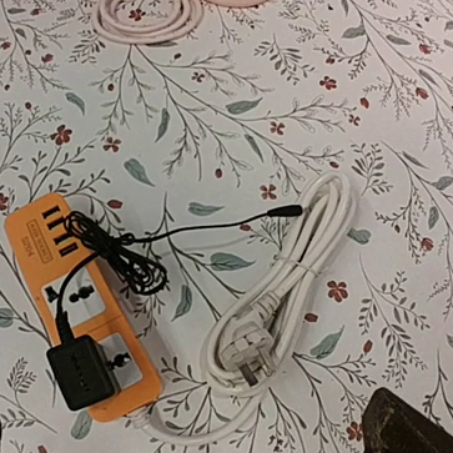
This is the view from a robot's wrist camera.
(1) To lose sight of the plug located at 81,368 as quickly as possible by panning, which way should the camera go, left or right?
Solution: Right.
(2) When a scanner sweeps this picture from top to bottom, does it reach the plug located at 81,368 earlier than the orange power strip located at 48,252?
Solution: No.
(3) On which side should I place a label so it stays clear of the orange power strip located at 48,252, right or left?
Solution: Right.
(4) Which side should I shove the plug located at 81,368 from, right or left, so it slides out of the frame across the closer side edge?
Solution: Right.
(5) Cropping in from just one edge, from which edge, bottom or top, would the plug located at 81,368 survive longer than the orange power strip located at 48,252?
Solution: Top.
